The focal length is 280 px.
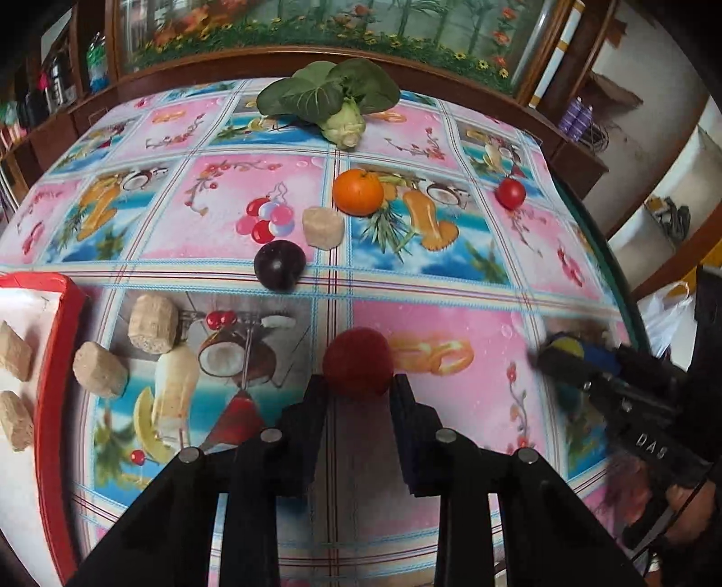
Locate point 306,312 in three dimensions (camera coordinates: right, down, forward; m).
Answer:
(-0.026, 0.001, 0.142)

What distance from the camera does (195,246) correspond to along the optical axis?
0.150 m

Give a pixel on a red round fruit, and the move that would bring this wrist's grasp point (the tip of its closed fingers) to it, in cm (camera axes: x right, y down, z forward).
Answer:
[358, 361], offset (0.1, -1.5, -2.5)

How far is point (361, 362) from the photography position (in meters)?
0.106

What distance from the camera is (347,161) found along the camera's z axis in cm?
21.9

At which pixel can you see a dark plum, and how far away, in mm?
(277, 269), 131 mm

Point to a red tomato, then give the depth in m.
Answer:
(510, 193), 0.222 m

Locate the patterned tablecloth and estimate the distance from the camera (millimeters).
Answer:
[451, 325], 155 millimeters

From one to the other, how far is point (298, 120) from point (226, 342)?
0.259 m

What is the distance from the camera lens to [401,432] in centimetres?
7.8

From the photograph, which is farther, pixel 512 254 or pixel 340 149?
pixel 340 149

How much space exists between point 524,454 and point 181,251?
0.196 metres

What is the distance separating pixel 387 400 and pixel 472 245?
0.442ft

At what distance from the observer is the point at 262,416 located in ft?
0.374

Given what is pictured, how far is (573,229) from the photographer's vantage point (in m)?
0.262

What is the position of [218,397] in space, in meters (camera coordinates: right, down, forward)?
(-0.065, 0.040, 0.114)

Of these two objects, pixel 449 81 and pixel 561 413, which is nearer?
pixel 561 413

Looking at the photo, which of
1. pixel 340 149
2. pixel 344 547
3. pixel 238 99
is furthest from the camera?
pixel 238 99

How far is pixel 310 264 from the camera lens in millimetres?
157

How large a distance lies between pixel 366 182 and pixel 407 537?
0.200 meters

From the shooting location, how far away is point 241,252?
0.153m

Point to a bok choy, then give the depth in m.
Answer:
[334,97], 0.191 m

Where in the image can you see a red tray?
(54, 361)
